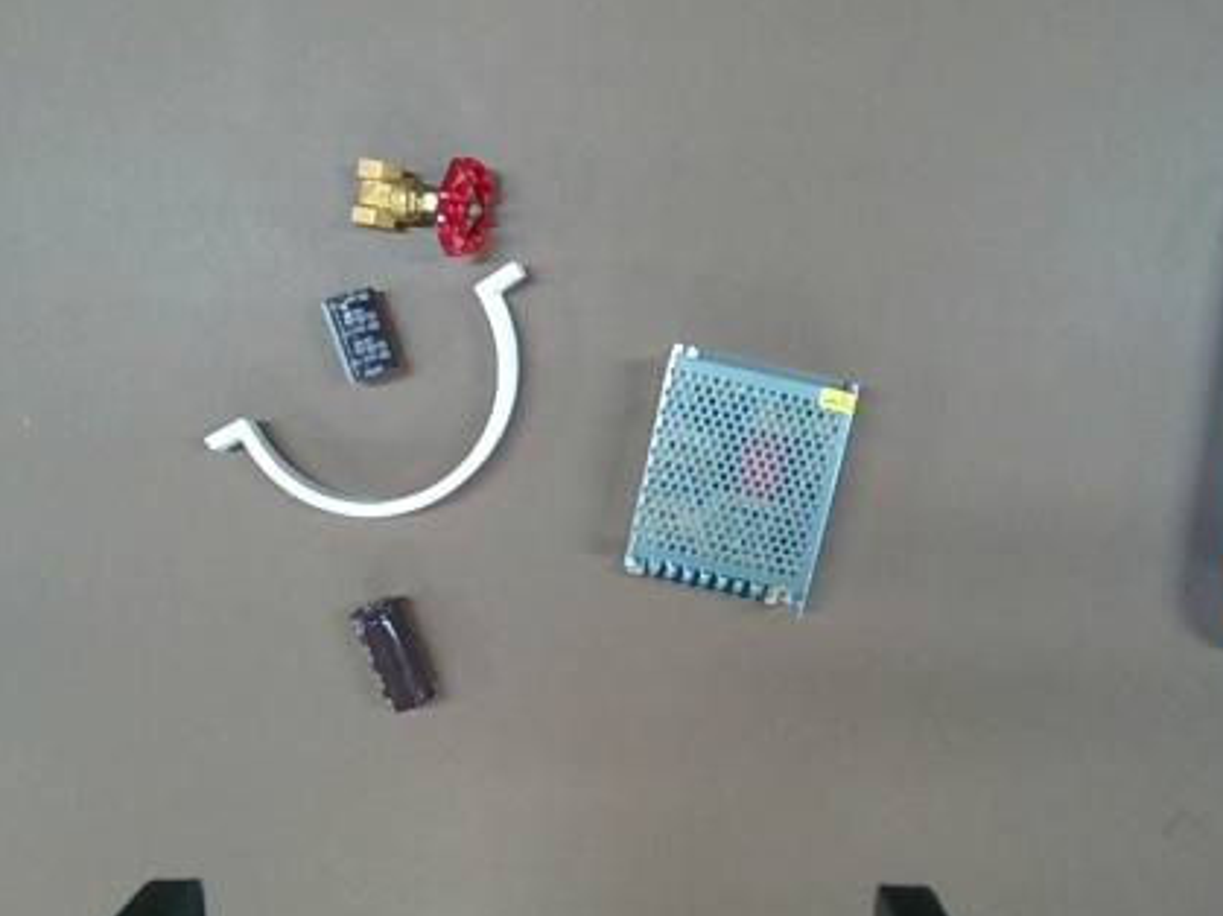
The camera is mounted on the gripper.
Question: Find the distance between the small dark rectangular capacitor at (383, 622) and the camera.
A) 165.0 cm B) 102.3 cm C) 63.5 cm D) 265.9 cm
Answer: C

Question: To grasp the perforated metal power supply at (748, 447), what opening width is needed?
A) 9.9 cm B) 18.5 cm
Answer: A

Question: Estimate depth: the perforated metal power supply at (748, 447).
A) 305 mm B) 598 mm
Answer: B

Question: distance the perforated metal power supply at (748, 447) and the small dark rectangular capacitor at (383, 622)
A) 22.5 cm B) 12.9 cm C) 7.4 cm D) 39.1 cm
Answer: A

